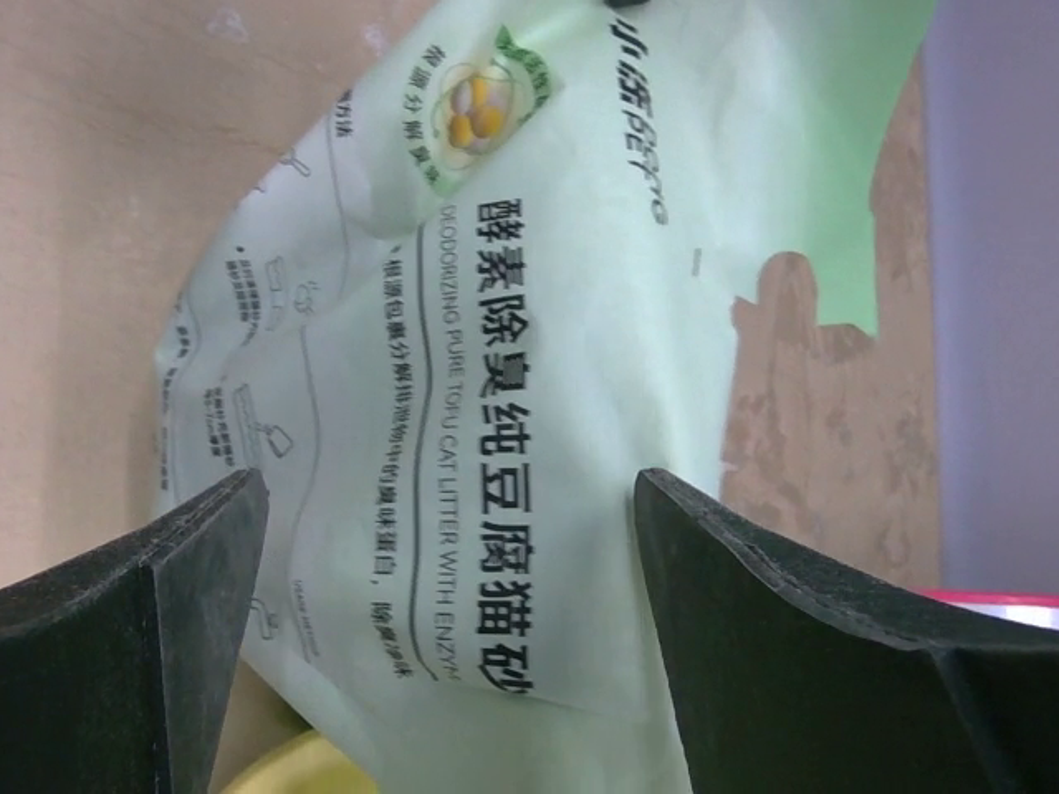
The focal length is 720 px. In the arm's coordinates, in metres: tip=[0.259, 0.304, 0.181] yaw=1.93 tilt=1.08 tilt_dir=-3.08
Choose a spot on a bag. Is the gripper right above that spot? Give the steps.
Bag: at (445, 348)
Spot straight below the gripper: (414, 482)
Offset right in the picture ≈ 0.008 m
Offset up in the picture ≈ 0.032 m
Picture right, in the arm's axes = (cos(yaw), sin(yaw)) = (cos(1.93), sin(1.93)) = (-0.352, 0.936)
Picture up, in the arm's axes = (-sin(yaw), cos(yaw)) = (-0.936, -0.352)
Move = offset right × picture right + offset up × picture up = 0.008 × (-0.352, 0.936) + 0.032 × (-0.936, -0.352) = (-0.033, -0.004) m
Goal = tip + move = (0.259, 0.304) + (-0.033, -0.004) = (0.226, 0.300) m
Length of the move = √((-0.033)² + (-0.004)²) = 0.033 m
Lined up (within 0.02 m)? 0.033 ≥ 0.02, so no
